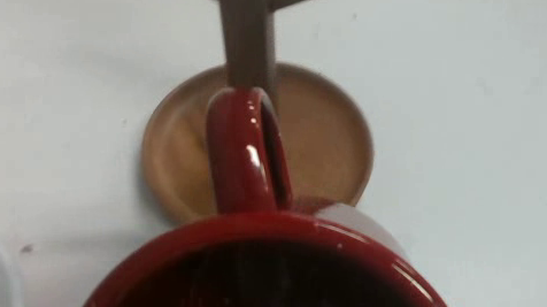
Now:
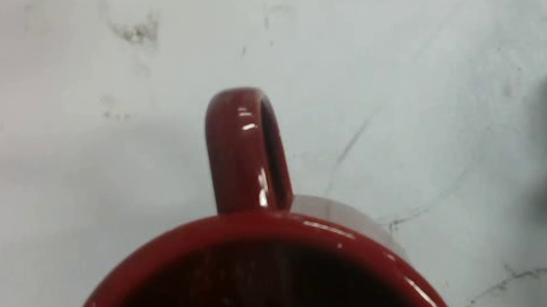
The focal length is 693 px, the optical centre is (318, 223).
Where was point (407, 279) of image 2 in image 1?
moved
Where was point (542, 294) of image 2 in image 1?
out of view
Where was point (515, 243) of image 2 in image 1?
out of view
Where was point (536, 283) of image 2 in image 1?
out of view
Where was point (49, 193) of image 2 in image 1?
out of view
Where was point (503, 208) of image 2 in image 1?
out of view
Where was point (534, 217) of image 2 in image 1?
out of view
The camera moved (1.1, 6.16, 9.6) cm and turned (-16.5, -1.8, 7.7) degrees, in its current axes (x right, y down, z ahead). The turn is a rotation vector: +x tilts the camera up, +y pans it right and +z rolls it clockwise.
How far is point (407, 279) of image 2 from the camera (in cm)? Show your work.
Same point in image 1: it moved, so can't triangulate
Depth ≈ 13.7 cm
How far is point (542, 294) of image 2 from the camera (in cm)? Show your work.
Same point in image 1: out of view, so can't triangulate
Depth ≈ 26.4 cm
